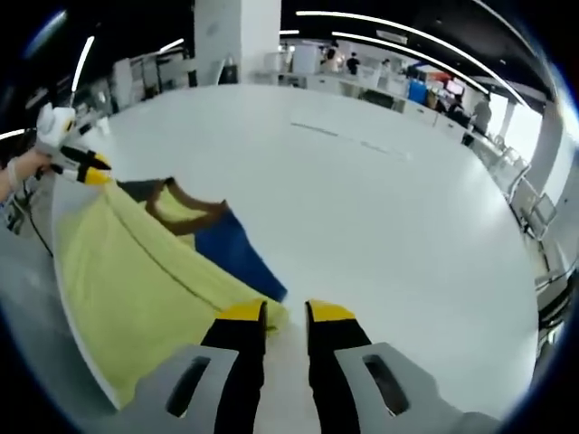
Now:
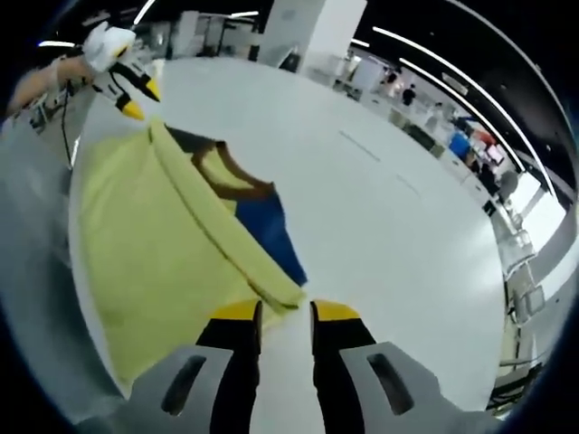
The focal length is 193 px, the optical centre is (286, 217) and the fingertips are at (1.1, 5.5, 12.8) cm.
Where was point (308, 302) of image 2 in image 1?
[297, 309]
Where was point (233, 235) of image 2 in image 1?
[196, 270]
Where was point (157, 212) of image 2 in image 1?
[127, 270]
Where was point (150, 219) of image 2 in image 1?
[122, 278]
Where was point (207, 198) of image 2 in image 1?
[166, 240]
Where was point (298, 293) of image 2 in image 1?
[278, 308]
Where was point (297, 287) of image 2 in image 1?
[274, 304]
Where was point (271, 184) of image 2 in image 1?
[224, 202]
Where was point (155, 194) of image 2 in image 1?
[121, 253]
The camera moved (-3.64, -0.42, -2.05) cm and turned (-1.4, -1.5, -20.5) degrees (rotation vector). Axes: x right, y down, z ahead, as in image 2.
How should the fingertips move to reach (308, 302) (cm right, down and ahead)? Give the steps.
Match in image 1: (297, 309)
Lens distortion: too large to triangulate
Estimated depth ≈ 15.8 cm
Right of the camera ≈ 1.9 cm
Down from the camera ≈ 7.6 cm
From the fingertips = (right, down, depth) − fingertips = (1.9, 7.6, 15.8) − (1.1, 5.5, 12.8) = (0.8, 2.1, 3.0) cm
Between the fingers? no
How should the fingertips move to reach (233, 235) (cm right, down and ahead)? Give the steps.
Match in image 1: (196, 270)
Lens distortion: too large to triangulate
Estimated depth ≈ 18.1 cm
Right of the camera ≈ -5.1 cm
Down from the camera ≈ 1.8 cm
From the fingertips = (right, down, depth) − fingertips = (-5.1, 1.8, 18.1) − (1.1, 5.5, 12.8) = (-6.2, -3.7, 5.3) cm
Between the fingers? no
